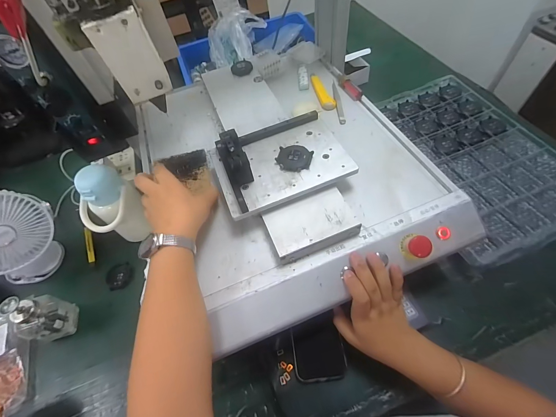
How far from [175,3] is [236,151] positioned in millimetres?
694

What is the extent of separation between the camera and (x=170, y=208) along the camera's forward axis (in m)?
0.36

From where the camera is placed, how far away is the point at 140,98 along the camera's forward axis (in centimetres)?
34.6

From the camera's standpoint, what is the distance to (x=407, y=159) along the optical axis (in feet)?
1.49

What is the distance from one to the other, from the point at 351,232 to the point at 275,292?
5.25 inches

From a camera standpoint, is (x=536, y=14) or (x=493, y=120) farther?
(x=536, y=14)

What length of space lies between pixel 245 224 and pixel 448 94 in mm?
622

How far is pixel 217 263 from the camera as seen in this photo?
0.38m

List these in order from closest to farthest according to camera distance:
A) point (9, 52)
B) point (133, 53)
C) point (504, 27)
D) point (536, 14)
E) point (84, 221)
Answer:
point (133, 53), point (9, 52), point (84, 221), point (536, 14), point (504, 27)

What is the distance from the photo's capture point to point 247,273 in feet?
1.23

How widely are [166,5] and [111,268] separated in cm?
73.9

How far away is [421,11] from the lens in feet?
4.11

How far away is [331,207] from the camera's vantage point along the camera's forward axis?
1.286ft

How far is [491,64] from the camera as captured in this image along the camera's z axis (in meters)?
1.11

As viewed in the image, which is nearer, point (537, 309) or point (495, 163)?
point (537, 309)

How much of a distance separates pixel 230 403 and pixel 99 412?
207 millimetres

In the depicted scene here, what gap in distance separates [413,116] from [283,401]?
66.2cm

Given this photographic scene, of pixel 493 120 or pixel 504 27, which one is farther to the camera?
pixel 504 27

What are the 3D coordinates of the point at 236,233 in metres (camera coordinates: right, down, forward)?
(-0.062, 0.038, 0.408)

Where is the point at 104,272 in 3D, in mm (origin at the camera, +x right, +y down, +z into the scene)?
(-353, 130, 557)

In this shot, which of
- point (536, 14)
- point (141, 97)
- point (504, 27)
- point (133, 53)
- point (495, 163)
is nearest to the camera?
point (133, 53)

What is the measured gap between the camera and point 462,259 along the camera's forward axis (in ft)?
1.56

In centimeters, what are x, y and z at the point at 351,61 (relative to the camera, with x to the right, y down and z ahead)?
(20.3, -40.7, 75.8)
